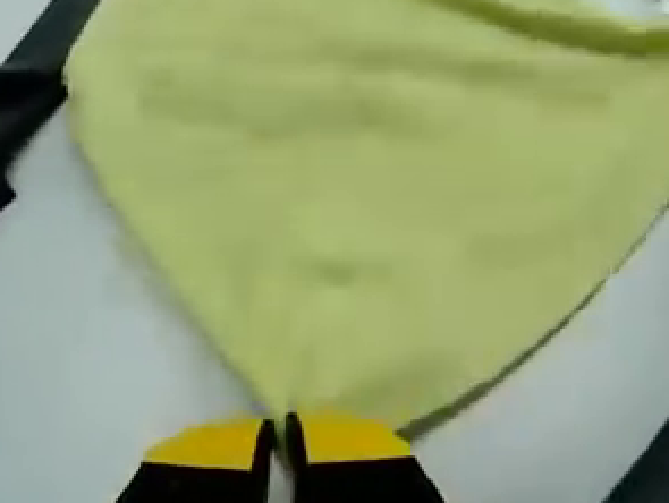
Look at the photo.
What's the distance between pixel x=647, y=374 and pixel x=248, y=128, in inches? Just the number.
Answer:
8.6
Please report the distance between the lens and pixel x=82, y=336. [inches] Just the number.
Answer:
7.0
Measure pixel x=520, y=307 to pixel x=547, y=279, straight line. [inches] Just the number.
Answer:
0.7
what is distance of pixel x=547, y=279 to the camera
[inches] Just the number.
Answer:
7.4
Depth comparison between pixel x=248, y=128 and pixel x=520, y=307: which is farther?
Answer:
pixel x=248, y=128
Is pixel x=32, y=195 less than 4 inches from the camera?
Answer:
No.
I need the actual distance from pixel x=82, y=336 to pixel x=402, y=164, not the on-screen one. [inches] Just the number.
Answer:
6.1
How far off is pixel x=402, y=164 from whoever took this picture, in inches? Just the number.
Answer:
8.1
